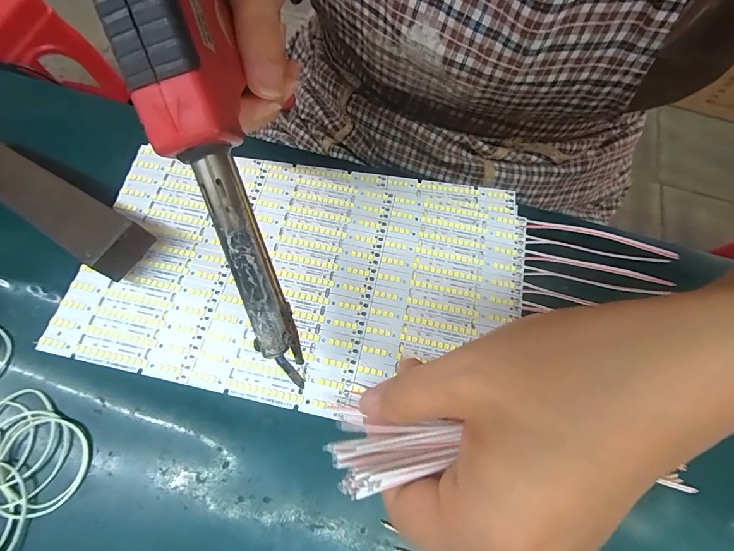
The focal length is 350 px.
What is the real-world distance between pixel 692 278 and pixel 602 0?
0.622ft

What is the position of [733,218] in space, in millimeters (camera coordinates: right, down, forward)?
(1130, -174, 1092)

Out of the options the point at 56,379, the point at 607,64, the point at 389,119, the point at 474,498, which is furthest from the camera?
the point at 389,119

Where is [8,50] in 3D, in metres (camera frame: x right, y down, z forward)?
(-0.697, -0.438, 0.689)

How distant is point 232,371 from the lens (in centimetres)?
19.0

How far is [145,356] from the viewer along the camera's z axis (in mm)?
192

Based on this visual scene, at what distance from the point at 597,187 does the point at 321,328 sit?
1.021ft

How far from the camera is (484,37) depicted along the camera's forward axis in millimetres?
188

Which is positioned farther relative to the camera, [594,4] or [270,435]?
[270,435]

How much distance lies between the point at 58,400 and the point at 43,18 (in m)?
0.984

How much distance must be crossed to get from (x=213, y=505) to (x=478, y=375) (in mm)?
172

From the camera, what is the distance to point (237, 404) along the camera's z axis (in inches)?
8.32

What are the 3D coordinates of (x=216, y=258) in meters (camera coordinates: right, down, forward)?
(-0.090, -0.010, 0.213)

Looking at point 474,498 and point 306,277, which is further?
point 306,277

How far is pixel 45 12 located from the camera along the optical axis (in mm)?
765

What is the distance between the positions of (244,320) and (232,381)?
0.034 metres

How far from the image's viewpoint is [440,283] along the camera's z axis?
0.211 metres

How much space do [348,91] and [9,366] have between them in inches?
12.35

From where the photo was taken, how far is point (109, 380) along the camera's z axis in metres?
0.214

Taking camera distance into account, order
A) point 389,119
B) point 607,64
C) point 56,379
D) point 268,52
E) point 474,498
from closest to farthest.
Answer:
point 474,498, point 268,52, point 607,64, point 56,379, point 389,119

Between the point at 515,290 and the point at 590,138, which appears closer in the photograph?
the point at 515,290

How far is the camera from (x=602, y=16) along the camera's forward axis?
0.167 meters

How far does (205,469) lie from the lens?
20.0cm
